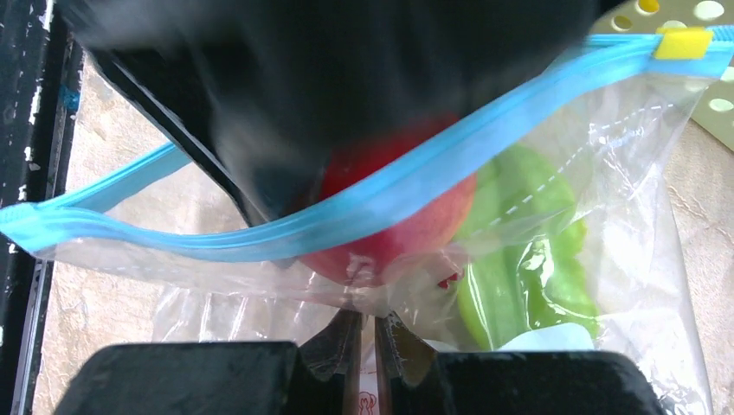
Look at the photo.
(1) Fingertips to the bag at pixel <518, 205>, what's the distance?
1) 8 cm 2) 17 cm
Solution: 1) 8 cm
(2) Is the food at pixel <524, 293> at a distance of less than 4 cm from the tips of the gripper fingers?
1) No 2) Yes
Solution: 1) No
